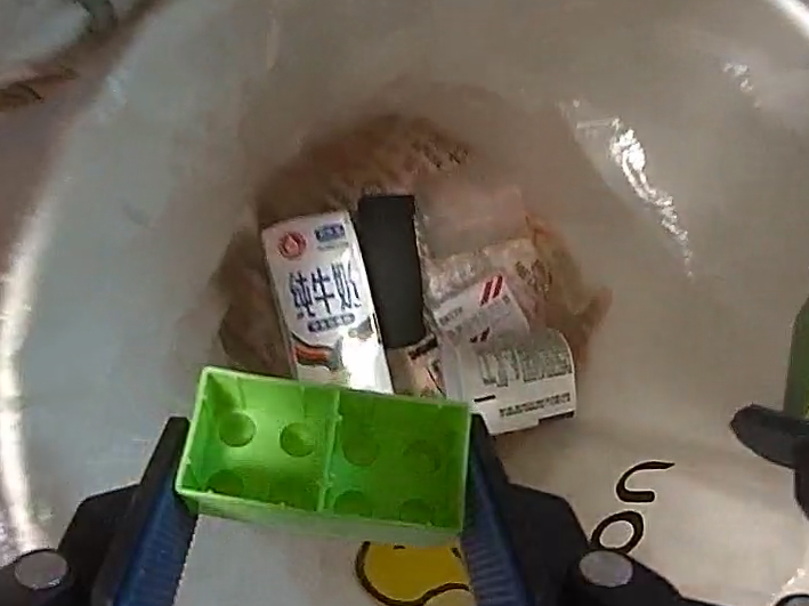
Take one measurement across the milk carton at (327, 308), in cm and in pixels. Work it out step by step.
Actual size: about 4.9 cm
Edge pixels: (280, 319), (372, 298)
Apparent size = sqrt((372 - 280)^2 + (319 - 298)^2) = 94 px
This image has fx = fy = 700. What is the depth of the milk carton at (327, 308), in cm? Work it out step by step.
Depth = focal length * actual size / apparent size = 700 * 4.9 / 94 = 36.5 cm
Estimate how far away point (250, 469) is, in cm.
10.3
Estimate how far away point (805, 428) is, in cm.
10.8
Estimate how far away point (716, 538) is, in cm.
21.0
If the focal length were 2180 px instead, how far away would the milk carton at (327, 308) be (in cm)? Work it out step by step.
Depth = focal length * actual size / apparent size = 2180 * 4.9 / 94 = 113.6 cm
